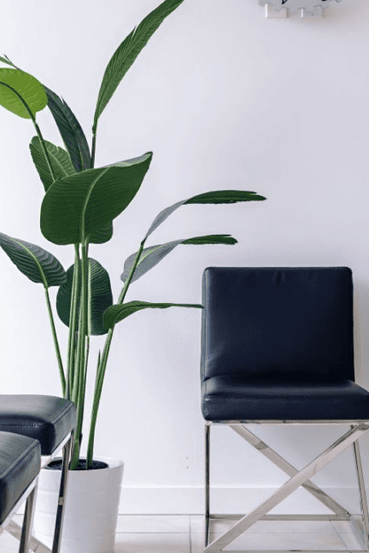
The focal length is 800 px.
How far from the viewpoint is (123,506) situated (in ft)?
9.31

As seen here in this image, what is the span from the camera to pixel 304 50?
287 centimetres

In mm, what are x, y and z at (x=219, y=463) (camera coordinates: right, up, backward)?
(123, -666, -2848)

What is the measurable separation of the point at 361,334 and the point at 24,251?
125 centimetres

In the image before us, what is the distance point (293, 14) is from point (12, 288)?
139cm

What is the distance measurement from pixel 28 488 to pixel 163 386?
1.49m

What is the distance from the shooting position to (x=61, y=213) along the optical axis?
2.05m

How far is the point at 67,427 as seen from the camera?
1873 millimetres

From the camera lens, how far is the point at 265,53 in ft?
9.41

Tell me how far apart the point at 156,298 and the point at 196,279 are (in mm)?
155

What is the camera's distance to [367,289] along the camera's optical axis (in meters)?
2.87

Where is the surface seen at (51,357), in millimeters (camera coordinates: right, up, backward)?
(-469, -285, -2852)

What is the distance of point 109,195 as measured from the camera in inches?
81.5

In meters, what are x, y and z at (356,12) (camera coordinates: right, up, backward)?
(0.61, 0.94, -2.86)

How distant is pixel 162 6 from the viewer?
2.31 metres

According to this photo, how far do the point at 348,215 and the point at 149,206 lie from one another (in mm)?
709

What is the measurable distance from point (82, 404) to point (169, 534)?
573mm

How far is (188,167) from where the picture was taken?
2.87 meters
